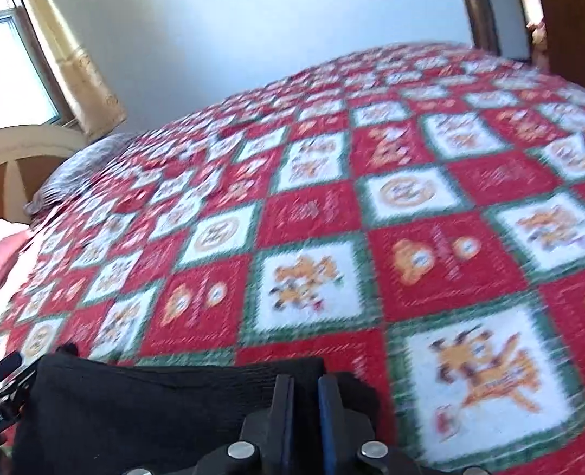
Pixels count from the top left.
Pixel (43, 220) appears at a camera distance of 0.971 m.
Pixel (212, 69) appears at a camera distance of 1.938 m.
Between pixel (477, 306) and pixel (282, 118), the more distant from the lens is pixel (282, 118).
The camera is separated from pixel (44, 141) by 1.290 m.
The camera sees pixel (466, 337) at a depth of 0.161 m.
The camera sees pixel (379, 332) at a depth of 0.188 m.
